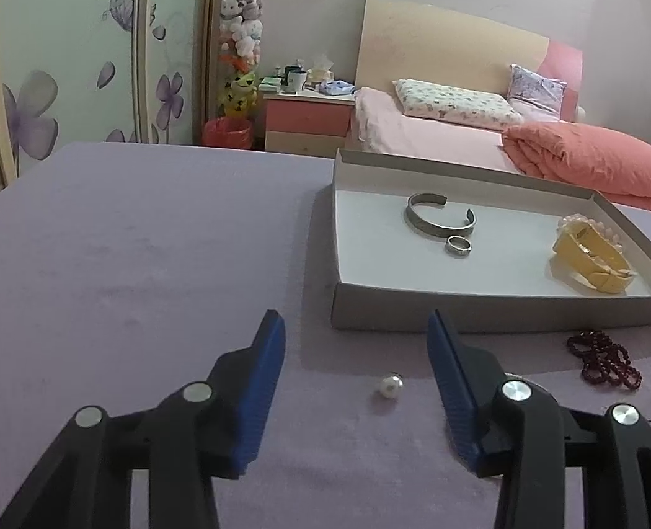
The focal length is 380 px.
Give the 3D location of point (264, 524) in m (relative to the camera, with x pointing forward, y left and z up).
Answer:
(0.132, 0.028, -0.110)

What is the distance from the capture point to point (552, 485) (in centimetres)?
5.0

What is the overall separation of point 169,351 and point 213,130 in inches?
72.91

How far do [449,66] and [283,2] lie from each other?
104.4 cm

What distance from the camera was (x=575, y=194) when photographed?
0.386 m

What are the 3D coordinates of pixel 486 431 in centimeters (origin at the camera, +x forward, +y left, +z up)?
(7.0, -3.3, -3.6)

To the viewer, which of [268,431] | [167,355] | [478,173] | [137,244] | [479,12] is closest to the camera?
[268,431]

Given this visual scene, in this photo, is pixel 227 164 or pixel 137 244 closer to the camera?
pixel 137 244

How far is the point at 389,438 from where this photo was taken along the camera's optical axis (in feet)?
0.563

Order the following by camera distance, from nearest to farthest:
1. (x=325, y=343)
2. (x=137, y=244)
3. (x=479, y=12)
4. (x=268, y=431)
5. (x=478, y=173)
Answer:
1. (x=268, y=431)
2. (x=325, y=343)
3. (x=137, y=244)
4. (x=478, y=173)
5. (x=479, y=12)

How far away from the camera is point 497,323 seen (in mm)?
222

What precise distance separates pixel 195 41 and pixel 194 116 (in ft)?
1.422

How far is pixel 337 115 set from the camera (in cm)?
184.7

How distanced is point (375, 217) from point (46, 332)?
0.908ft

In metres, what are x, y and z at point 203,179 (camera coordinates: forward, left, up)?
(0.367, 0.125, 0.084)

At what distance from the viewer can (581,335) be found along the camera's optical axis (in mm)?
225

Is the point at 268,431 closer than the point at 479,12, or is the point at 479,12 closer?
the point at 268,431

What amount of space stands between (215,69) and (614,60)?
271.6cm

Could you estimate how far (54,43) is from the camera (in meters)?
0.694

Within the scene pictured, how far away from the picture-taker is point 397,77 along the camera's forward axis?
6.461 ft

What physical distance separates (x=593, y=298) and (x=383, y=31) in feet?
6.852

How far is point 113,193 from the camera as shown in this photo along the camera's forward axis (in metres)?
0.330

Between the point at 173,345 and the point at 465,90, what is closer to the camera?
the point at 173,345
